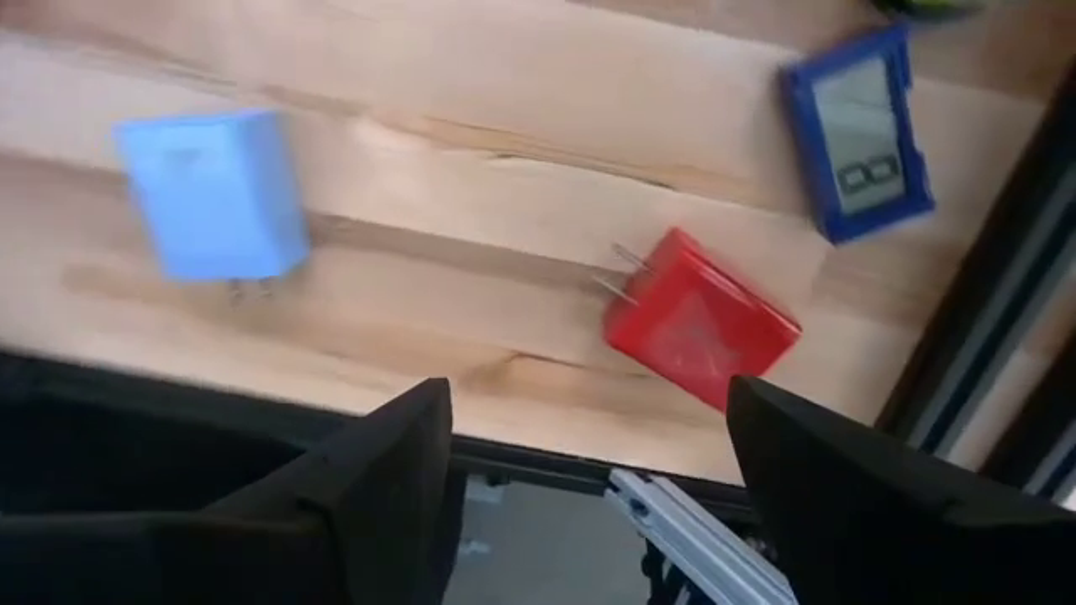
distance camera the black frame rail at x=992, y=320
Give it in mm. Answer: 199mm
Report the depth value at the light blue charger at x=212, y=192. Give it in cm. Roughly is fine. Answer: 18cm
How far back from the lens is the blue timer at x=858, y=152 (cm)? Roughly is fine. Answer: 19cm
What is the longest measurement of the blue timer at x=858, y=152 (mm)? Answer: 66mm
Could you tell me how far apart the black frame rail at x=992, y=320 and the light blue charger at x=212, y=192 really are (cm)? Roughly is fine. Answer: 28cm
